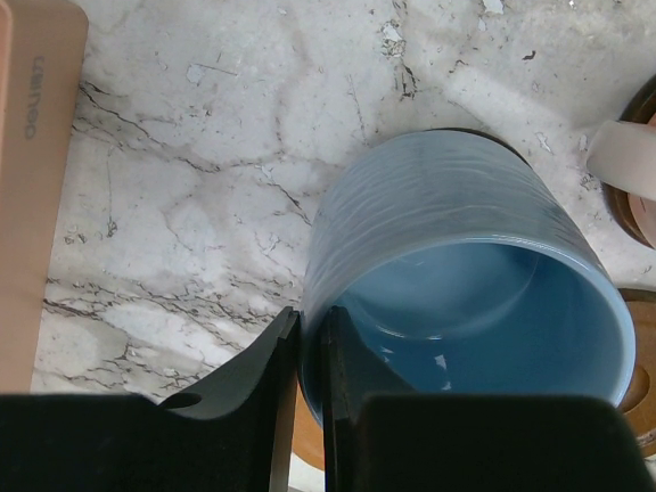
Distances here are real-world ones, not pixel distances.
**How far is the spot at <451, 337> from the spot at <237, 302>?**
0.107 meters.

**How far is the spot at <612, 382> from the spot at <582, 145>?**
0.103 meters.

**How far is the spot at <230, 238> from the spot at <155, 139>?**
0.054 meters.

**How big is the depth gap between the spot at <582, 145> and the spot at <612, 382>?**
0.059 meters.

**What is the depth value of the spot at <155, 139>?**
0.195 meters.

